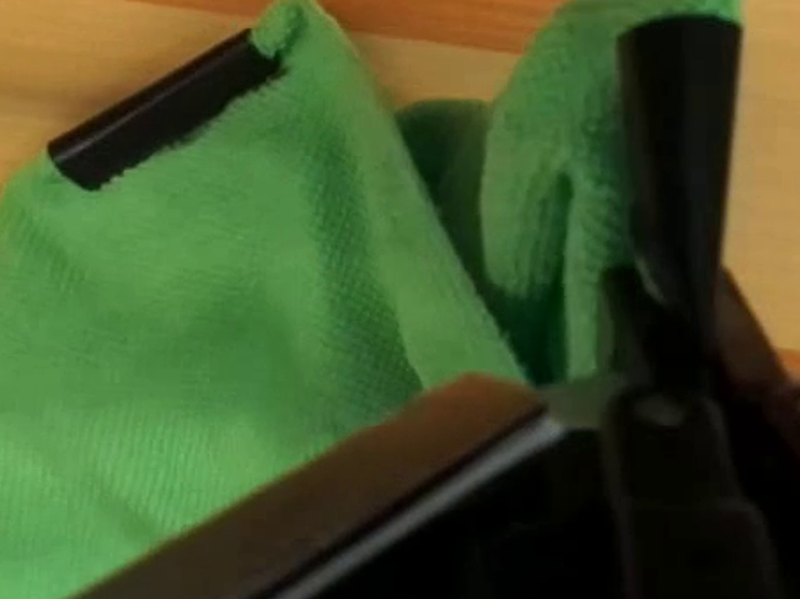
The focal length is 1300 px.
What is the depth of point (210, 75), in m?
0.260
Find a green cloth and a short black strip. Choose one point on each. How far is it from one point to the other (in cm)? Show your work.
Green cloth: pixel (4, 413), depth: about 26.8 cm
Short black strip: pixel (153, 121), depth: about 26.2 cm
Difference across the image: about 6.8 cm
Depth difference = 26.8 - 26.2 = 0.6 cm
Straight-line distance = sqrt(difference across the image^2 + depth difference^2) = sqrt(6.8^2 + 0.6^2) = 6.8 cm
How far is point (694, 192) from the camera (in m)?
0.150
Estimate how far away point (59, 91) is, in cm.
26.6
